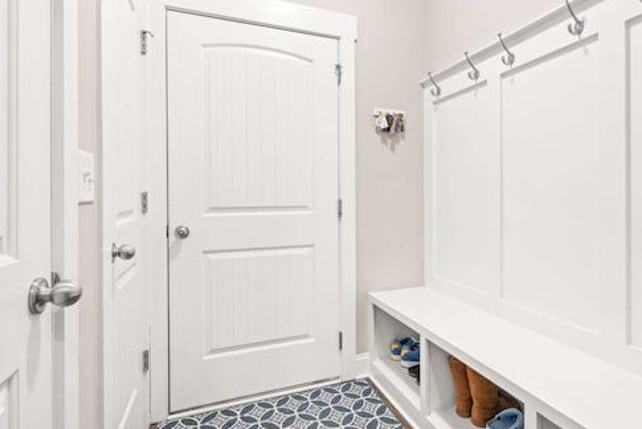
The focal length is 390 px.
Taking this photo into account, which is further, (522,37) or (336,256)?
(336,256)

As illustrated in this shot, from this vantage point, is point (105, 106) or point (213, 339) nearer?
point (105, 106)

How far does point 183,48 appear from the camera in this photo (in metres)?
1.86

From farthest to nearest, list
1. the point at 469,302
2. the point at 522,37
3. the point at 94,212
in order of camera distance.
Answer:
the point at 469,302
the point at 522,37
the point at 94,212

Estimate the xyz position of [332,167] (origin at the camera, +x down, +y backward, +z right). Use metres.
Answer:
(-0.26, -2.09, 0.07)

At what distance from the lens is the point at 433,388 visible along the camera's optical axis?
166cm

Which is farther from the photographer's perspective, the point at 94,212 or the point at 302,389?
the point at 302,389

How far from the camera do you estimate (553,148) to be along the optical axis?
1.40 m

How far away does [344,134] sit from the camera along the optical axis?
2.09 meters

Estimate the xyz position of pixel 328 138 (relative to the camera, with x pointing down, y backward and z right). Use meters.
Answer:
(-0.41, -2.07, 0.05)

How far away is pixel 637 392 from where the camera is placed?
1.05 meters

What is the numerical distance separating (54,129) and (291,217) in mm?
1276

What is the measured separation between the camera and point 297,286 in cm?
207

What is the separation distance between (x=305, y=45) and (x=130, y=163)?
107 cm

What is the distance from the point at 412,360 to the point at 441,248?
63cm

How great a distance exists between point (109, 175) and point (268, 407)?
4.34 feet

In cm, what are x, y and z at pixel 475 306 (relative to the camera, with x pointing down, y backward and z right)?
(45, -185, 77)

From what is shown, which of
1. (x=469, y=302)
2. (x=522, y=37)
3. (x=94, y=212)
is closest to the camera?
(x=94, y=212)

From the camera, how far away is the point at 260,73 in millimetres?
1964

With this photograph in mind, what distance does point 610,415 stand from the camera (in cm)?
96

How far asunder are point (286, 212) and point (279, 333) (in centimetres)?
62

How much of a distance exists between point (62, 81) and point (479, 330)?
1.59 metres

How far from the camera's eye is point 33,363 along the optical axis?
0.77 meters
